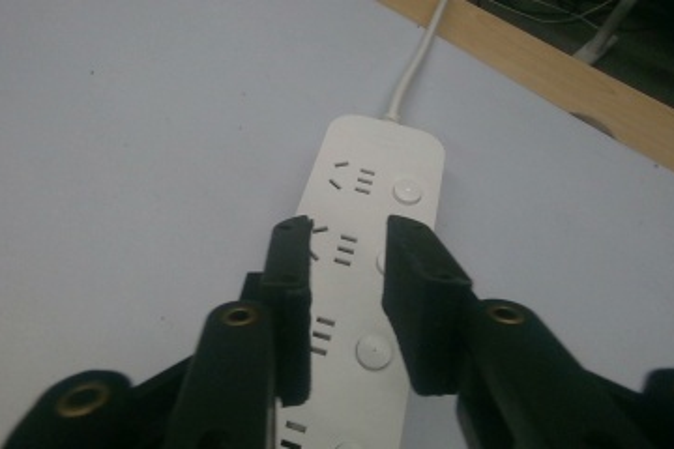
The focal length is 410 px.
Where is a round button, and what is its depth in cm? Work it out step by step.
Position in the image: (375, 352)
Edge pixels: (356, 352), (390, 352)
Apparent size = 390 - 356 = 34 px
Actual size ≈ 1.3 cm
Distance = focal length · actual size / apparent size = 410 · 1.3 / 34 = 15.7 cm
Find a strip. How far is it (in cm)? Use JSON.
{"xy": [377, 176], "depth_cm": 20.6}
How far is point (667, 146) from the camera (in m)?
0.283
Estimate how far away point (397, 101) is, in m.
0.255
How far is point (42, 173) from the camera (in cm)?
23.8
